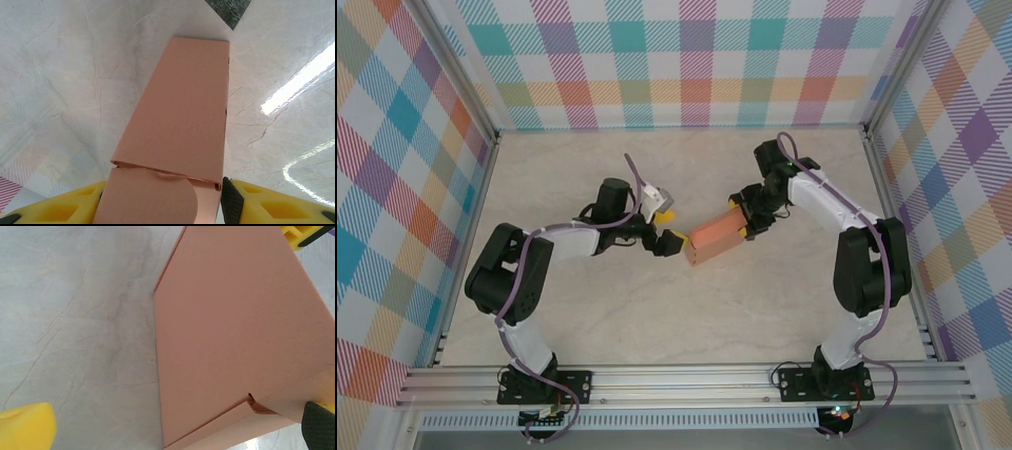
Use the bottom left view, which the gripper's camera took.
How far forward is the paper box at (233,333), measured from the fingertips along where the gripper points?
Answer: Approx. 1.3 in.
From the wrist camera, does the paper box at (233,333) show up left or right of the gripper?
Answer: I'm going with right.
